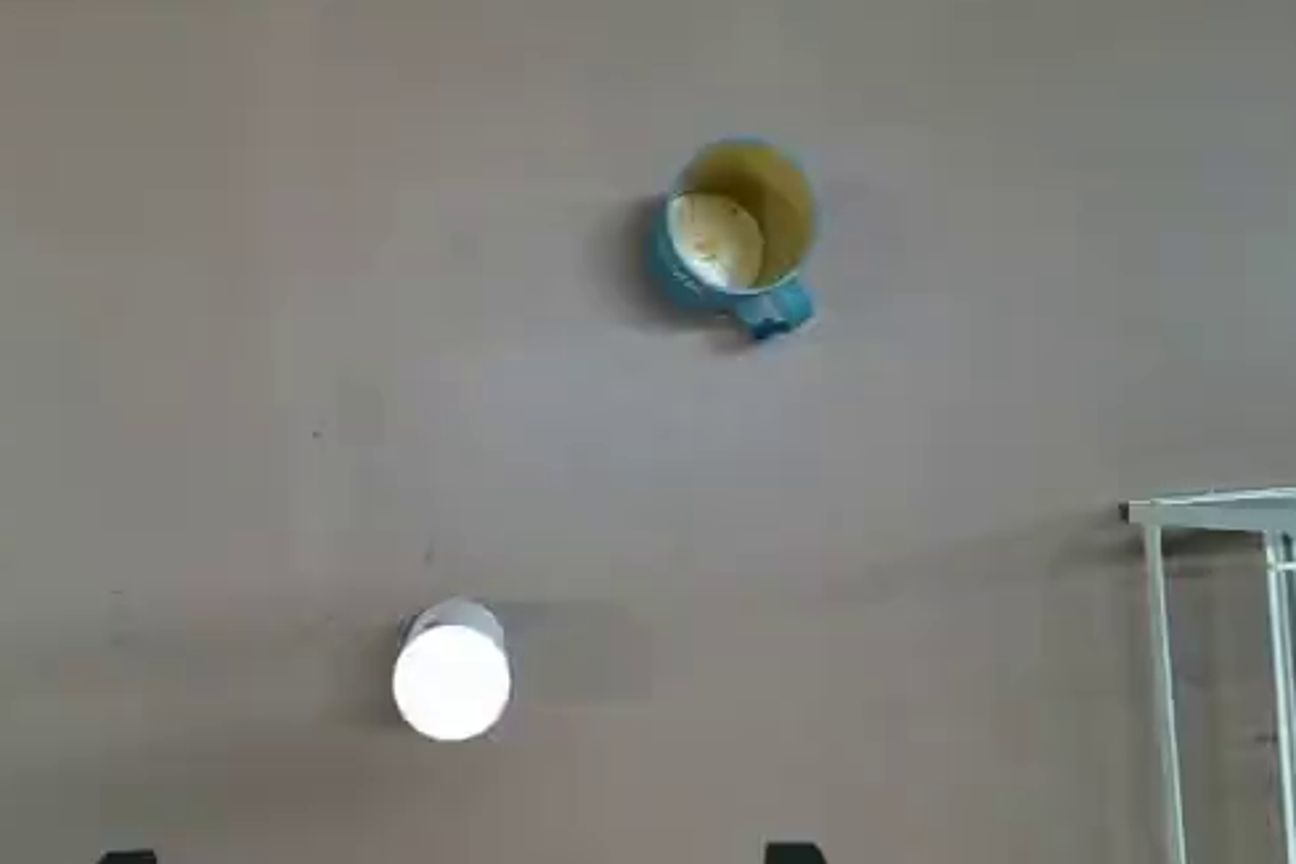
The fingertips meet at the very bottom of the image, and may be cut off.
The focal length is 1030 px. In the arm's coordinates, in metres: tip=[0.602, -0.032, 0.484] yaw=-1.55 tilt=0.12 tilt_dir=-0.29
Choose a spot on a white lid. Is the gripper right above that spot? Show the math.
White lid: at (451, 671)
Where the gripper would land: (488, 585)
Offset right in the picture ≈ -0.018 m
Offset up in the picture ≈ -0.033 m
Picture right, in the arm's axes = (cos(yaw), sin(yaw)) = (cos(-1.55), sin(-1.55)) = (0.021, -1.000)
Picture up, in the arm's axes = (-sin(yaw), cos(yaw)) = (1.000, 0.021)
Move = offset right × picture right + offset up × picture up = -0.018 × (0.021, -1.000) + (-0.033) × (1.000, 0.021) = (-0.033, 0.017) m
New position = tip + move = (0.602, -0.032) + (-0.033, 0.017) = (0.569, -0.015) m
Length of the move = √((-0.033)² + 0.017²) = 0.037 m
Lined up (within 0.02 m)? 0.037 ≥ 0.02, so no
